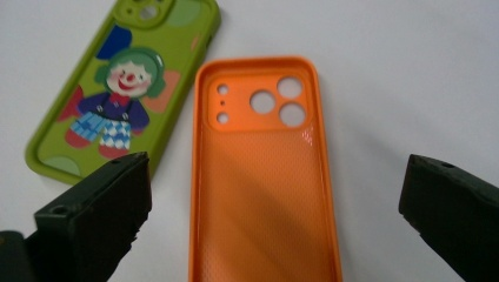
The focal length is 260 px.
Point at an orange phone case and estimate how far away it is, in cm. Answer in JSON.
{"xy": [264, 175], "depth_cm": 14.6}
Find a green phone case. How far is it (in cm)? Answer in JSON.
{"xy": [118, 88], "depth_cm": 16.1}
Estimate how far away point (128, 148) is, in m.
0.15
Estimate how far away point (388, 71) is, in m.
0.17
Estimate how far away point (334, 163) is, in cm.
14.8
